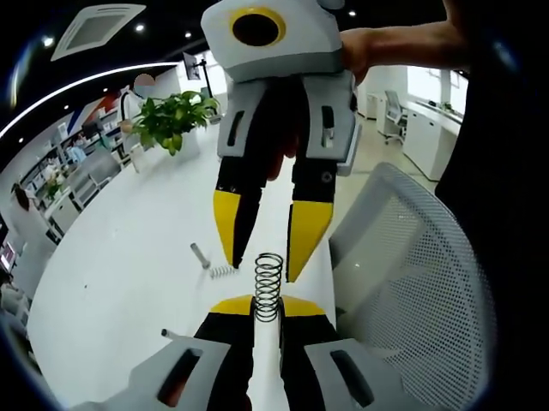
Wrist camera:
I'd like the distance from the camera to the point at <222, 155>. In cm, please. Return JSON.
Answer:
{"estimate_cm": 11.0}
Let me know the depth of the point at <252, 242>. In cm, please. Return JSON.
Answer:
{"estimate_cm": 33.3}
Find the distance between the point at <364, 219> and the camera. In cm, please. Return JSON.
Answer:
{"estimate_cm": 25.1}
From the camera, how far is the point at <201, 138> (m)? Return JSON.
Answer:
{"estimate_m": 0.984}
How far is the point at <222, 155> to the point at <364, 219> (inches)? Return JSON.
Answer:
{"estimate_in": 9.0}
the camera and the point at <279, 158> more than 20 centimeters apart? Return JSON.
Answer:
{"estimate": false}
